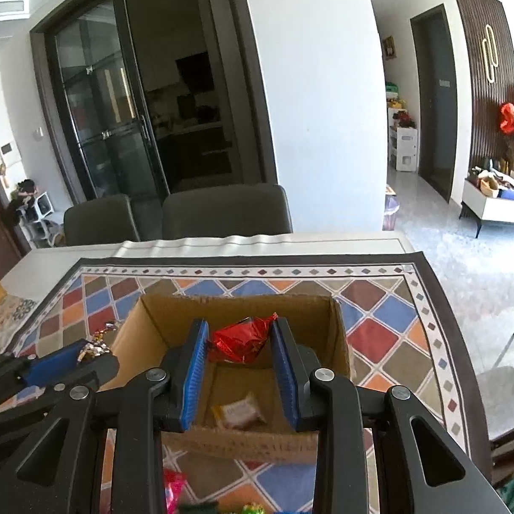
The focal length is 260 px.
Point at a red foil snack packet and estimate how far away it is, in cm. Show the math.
Position in the image: (238, 343)
Edges: (240, 321), (247, 363)
Apparent size = √((247 − 240)² + (363 − 321)²) = 43 px
True size ≈ 1.9 cm
Distance = focal length × true size ÷ apparent size = 260 × 1.9 ÷ 43 = 11.5 cm
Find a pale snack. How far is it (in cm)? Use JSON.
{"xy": [240, 413], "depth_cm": 27.3}
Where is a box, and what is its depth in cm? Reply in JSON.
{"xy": [156, 325], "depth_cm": 32.7}
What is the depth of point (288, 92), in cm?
104.6
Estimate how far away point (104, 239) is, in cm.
88.6
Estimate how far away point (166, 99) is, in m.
3.033
